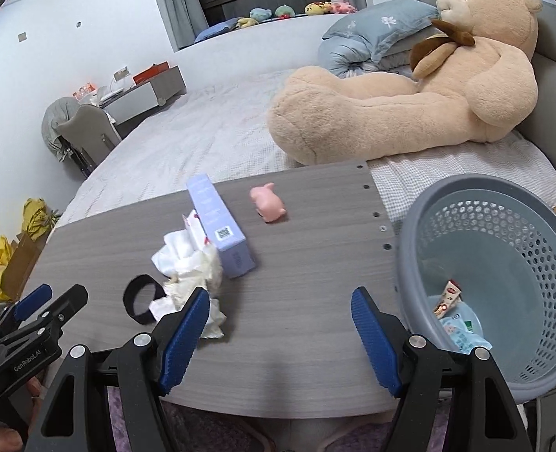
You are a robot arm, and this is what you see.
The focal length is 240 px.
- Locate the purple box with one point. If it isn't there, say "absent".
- x=220, y=227
